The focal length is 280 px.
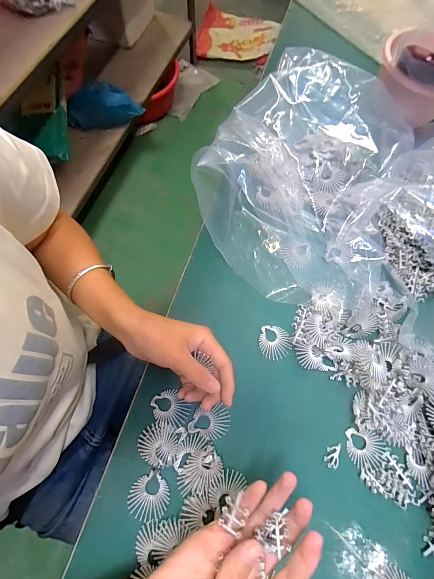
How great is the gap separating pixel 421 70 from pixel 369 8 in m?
0.32

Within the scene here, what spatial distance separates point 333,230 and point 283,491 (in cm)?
32.0

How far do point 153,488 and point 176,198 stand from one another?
113.8 centimetres

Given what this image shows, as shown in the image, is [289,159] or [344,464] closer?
[344,464]

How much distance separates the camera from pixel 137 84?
48.78 inches

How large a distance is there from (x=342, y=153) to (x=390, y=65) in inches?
5.50

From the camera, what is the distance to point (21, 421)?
234 mm

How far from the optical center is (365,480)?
0.31 m

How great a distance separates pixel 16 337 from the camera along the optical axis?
217mm

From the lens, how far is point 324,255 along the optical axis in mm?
400

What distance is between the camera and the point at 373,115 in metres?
0.45

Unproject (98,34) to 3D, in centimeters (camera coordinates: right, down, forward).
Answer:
(-48.4, -103.8, 115.7)

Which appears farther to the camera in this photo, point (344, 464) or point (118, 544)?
point (344, 464)

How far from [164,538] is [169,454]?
0.234 ft

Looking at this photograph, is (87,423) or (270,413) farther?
(87,423)

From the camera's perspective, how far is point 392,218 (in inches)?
15.56

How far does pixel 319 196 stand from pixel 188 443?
1.201 ft

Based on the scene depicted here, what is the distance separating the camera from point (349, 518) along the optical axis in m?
0.30

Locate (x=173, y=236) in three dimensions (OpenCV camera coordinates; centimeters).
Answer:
(-18.8, -22.8, 122.0)

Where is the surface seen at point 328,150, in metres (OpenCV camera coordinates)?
(0.167, -0.208, 0.426)

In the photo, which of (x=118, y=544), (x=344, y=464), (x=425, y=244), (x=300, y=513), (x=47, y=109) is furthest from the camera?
(x=47, y=109)

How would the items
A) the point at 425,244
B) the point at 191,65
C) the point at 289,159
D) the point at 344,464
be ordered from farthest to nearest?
the point at 191,65 → the point at 289,159 → the point at 425,244 → the point at 344,464

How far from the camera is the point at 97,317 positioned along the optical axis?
312 millimetres
